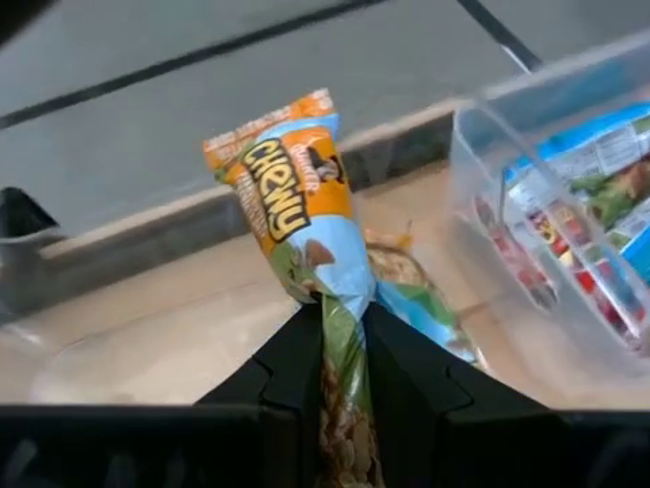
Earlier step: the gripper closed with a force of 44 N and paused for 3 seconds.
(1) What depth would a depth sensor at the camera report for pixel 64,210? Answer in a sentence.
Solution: It's about 54.2 inches away.
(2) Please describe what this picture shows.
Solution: A black gripper holds a wrapped Chewy granola bar upright, with another wrapped bar behind it and a clear bin of colorful packages to the right.
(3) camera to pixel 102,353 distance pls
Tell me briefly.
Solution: 9.4 inches.
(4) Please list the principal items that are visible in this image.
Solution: Granola bars, black gripper, clear plastic bin, grey surface
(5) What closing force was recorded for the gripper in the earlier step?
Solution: 44 N
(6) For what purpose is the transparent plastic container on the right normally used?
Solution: Storing or organizing items
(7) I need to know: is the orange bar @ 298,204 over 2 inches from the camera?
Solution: yes
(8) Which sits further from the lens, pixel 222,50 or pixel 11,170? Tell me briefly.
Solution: Looks like pixel 222,50.
